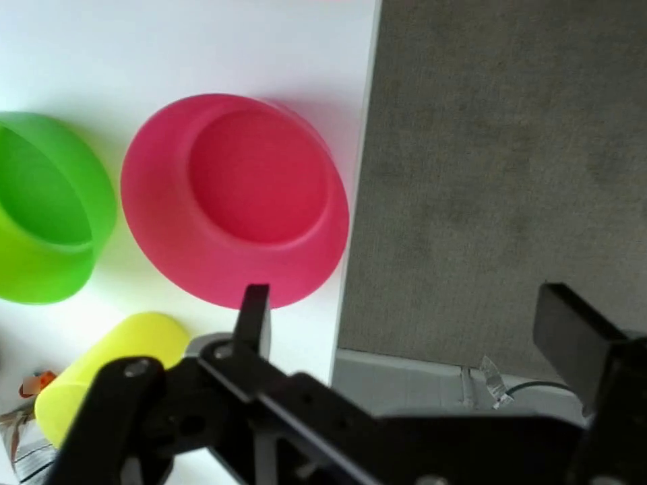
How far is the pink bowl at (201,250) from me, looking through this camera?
approx. 29.9 centimetres
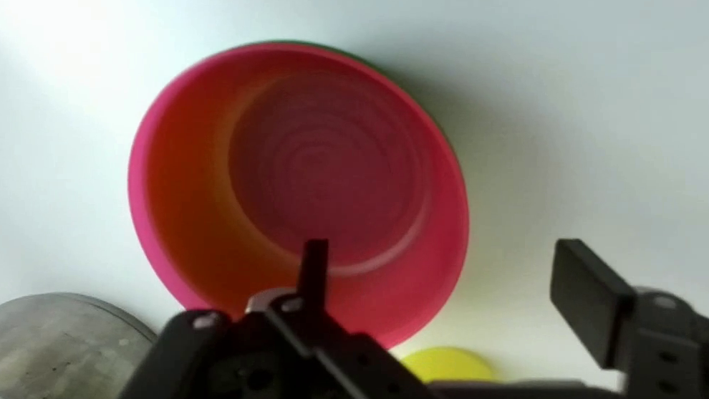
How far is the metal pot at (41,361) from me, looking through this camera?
approx. 23.2 centimetres
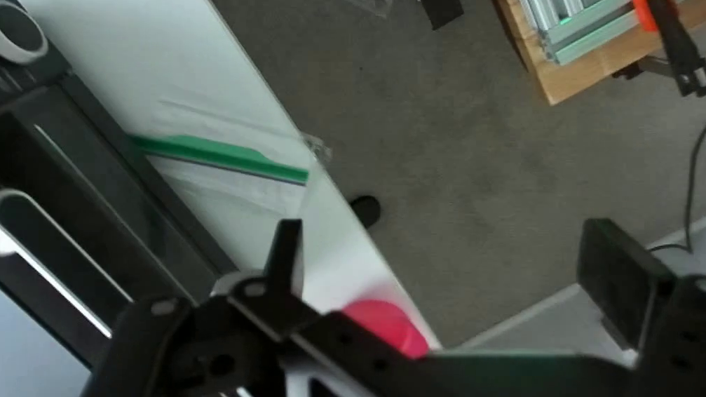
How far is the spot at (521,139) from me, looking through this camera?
approx. 130.9 centimetres
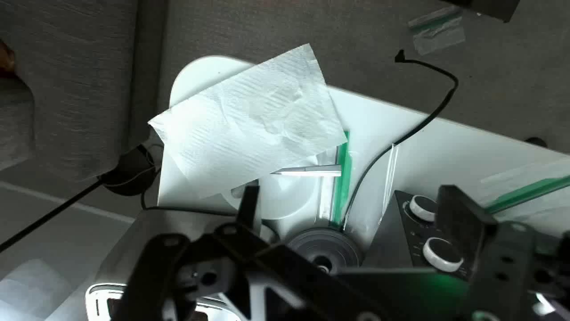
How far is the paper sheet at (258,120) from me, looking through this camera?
approx. 49.9 centimetres
